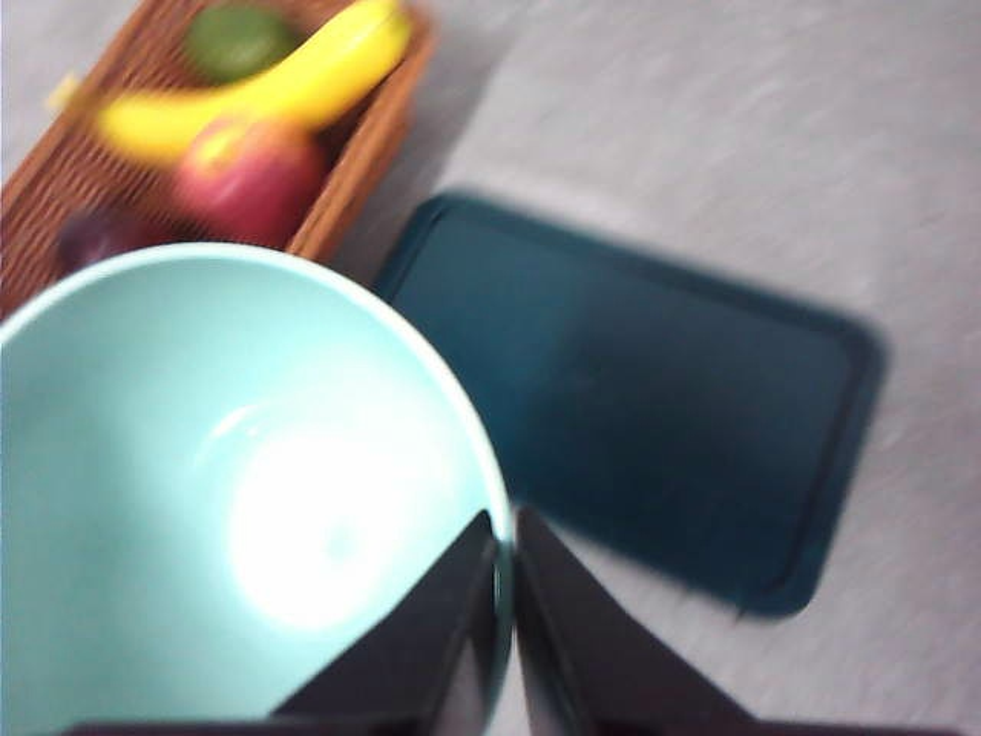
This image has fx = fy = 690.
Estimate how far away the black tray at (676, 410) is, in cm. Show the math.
Physical span: about 15.2 cm
Edges: (568, 523), (652, 258)
Span in pixels = sqrt((652 - 568)^2 + (523 - 258)^2) = 278 px
Depth = focal length * physical span / span in pixels = 690 * 15.2 / 278 = 37.7 cm
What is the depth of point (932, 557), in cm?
31.9
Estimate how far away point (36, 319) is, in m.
0.130
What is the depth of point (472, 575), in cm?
9.5
